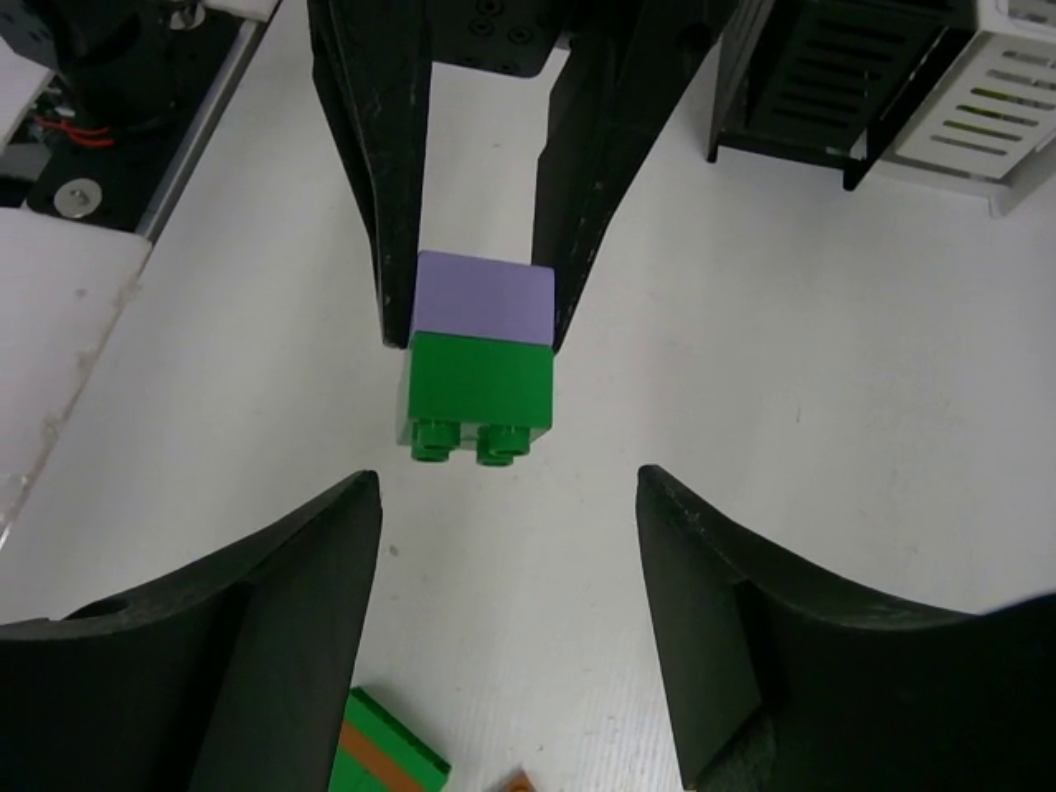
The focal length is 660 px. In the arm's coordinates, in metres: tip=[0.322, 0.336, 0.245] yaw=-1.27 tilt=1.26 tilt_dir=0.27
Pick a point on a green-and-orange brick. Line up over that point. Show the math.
Green-and-orange brick: pixel (388, 761)
Going straight down, the gripper lands at: (485, 589)
Error right in the picture ≈ -0.043 m
Error up in the picture ≈ -0.079 m
Picture right, in the arm's axes = (cos(yaw), sin(yaw)) = (cos(-1.27), sin(-1.27)) = (0.296, -0.955)
Picture up, in the arm's axes = (-sin(yaw), cos(yaw)) = (0.955, 0.296)
Move = error right × picture right + error up × picture up = -0.043 × (0.296, -0.955) + (-0.079) × (0.955, 0.296) = (-0.088, 0.018) m
Target = tip + move = (0.322, 0.336) + (-0.088, 0.018) = (0.234, 0.354) m
Distance to move = √((-0.088)² + 0.018²) = 0.090 m
Lined up already (within 0.02 m)? 0.090 ≥ 0.02, so no
